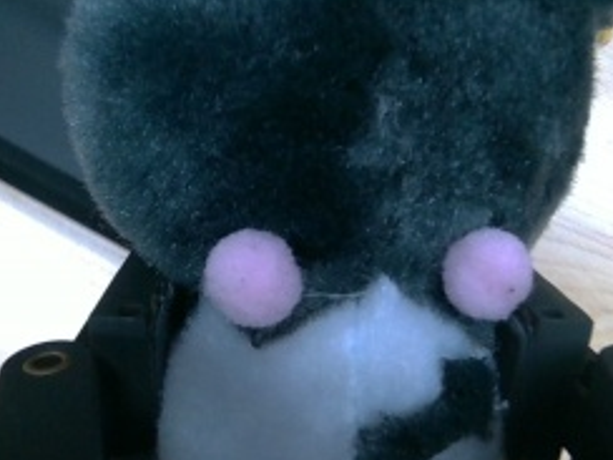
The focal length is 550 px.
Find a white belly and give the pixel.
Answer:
(300, 398)

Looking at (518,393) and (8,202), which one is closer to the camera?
(518,393)

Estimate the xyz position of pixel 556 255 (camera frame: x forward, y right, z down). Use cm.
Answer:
(23.1, 10.2, 1.1)

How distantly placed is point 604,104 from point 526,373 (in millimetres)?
192

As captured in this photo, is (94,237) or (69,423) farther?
(94,237)

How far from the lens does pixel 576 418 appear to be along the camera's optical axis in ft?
0.242

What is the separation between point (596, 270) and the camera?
9.11 inches

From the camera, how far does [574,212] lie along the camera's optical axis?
0.755 ft

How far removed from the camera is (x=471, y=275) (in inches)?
2.43

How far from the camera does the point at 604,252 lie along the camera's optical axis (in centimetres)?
23.1

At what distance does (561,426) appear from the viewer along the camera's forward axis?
0.078 meters

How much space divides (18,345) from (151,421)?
18.4 cm

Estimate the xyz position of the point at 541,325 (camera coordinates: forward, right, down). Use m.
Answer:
(0.074, 0.031, 0.013)

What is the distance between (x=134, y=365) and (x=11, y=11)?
0.678 ft

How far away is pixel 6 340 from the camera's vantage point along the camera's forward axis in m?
0.224

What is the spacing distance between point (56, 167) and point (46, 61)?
43 millimetres

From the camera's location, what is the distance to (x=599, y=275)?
0.231 meters
